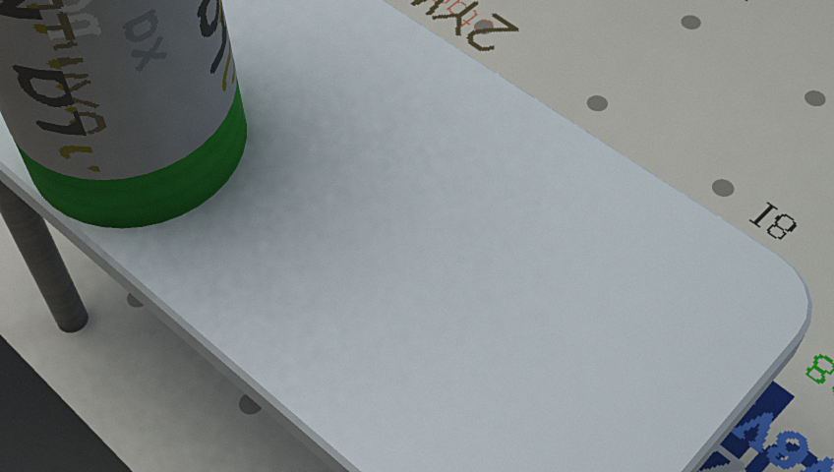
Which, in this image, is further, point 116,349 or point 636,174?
point 116,349

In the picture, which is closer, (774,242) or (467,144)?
(467,144)

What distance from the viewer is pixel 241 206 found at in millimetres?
231

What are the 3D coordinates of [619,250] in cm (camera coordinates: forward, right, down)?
(22.4, 3.7, 0.3)

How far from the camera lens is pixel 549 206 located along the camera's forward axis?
0.23 meters

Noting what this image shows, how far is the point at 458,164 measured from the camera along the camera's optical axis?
236mm

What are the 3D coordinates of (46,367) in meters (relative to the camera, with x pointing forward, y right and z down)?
(0.324, -0.098, 0.035)

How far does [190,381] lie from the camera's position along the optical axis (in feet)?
1.05

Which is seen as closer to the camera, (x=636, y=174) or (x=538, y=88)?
(x=636, y=174)

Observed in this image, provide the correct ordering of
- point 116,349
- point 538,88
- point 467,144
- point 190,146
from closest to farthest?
point 190,146
point 467,144
point 116,349
point 538,88

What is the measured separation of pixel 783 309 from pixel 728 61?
0.18 meters

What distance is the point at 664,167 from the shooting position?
358 millimetres

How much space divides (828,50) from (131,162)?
0.817ft

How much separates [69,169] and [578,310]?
93 mm

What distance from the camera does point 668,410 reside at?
206mm

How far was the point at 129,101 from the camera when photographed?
20.2 cm

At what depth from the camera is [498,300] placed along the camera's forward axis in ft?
0.72

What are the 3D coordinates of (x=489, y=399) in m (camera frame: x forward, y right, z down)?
(0.207, 0.012, 0.028)

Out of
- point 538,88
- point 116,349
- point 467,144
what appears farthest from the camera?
point 538,88

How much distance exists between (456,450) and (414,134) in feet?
0.22

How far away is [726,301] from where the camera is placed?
8.57 inches

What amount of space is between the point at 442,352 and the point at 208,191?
0.06 m

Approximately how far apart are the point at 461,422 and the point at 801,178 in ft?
0.61
